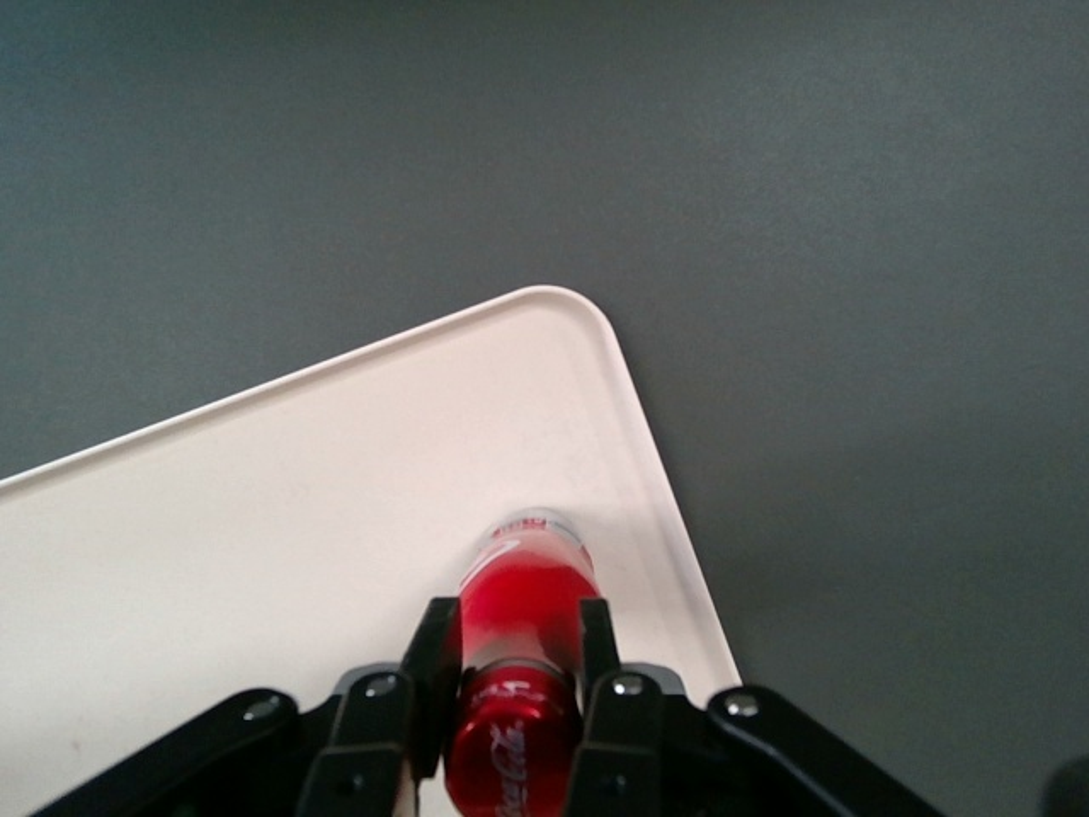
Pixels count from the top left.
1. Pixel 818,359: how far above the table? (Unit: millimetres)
approximately 0 mm
